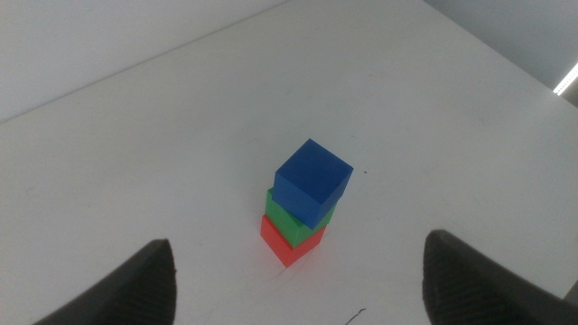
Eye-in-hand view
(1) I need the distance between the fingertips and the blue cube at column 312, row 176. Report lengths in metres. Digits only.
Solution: 0.236
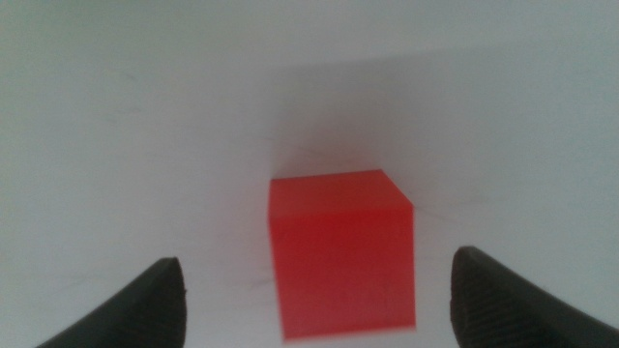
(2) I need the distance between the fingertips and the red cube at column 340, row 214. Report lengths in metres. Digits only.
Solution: 0.030
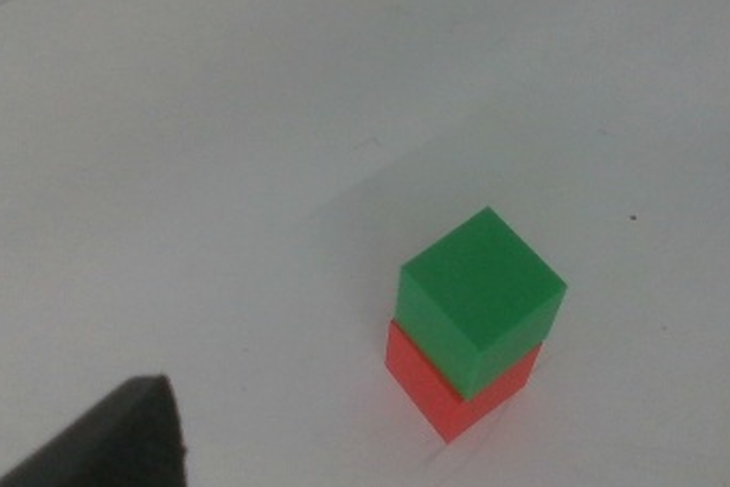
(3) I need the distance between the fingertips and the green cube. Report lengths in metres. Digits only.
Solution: 0.271
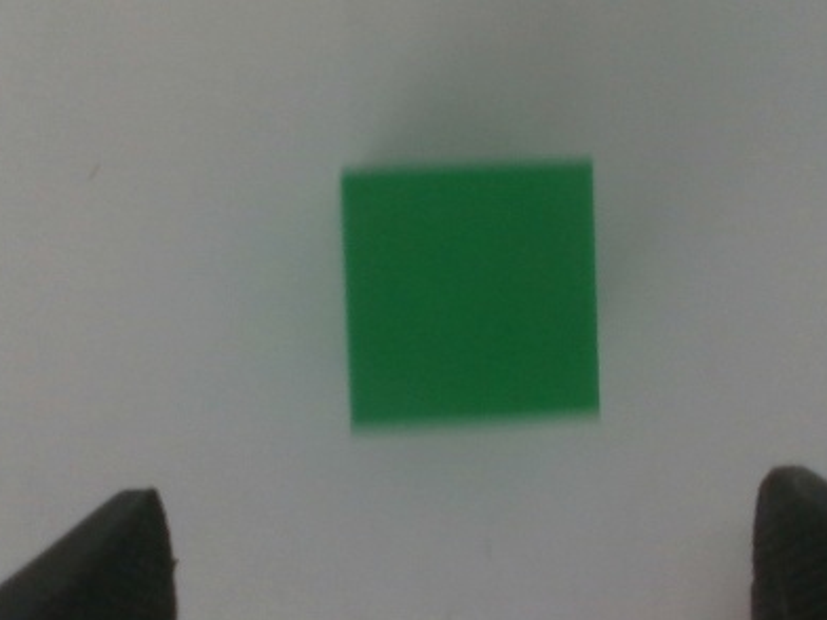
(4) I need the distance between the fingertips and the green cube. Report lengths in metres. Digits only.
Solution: 0.079
